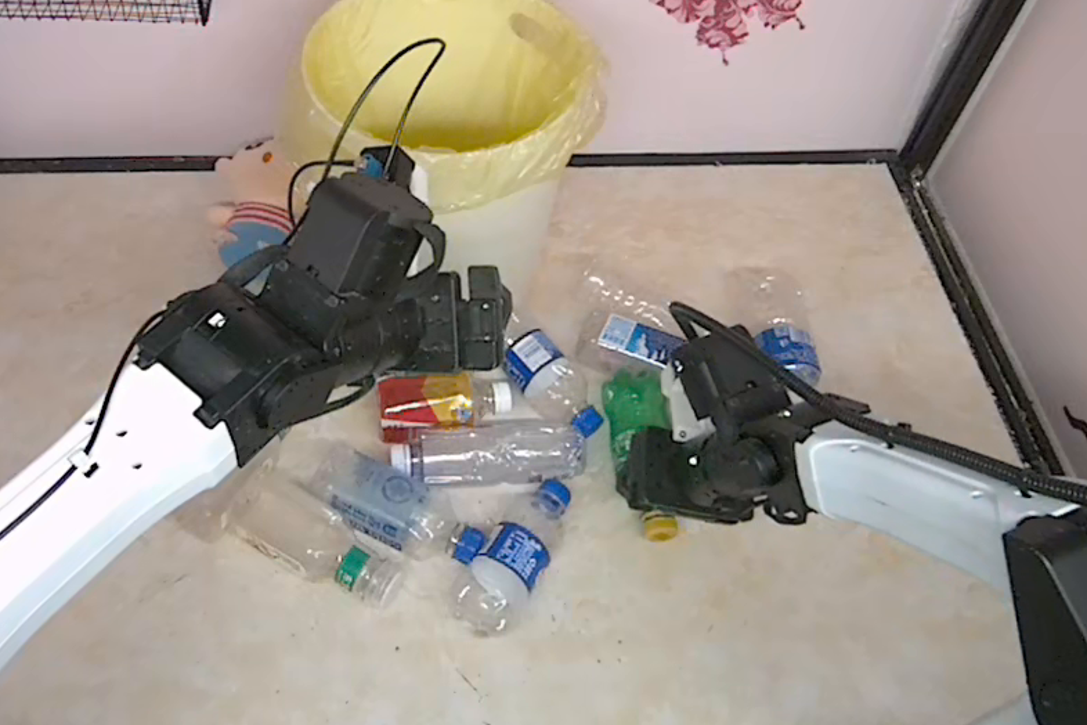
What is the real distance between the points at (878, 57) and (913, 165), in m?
0.151
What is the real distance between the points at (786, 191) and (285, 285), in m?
0.863
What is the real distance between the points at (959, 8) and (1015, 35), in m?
0.071
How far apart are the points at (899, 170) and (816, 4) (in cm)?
26.4
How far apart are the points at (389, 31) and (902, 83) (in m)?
0.690
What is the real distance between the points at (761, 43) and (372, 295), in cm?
81.4
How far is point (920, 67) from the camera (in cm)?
121.8
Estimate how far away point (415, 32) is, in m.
1.018
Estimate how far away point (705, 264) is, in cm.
114.6
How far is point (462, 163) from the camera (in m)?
0.829
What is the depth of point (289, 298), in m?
0.546
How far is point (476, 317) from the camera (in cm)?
65.2
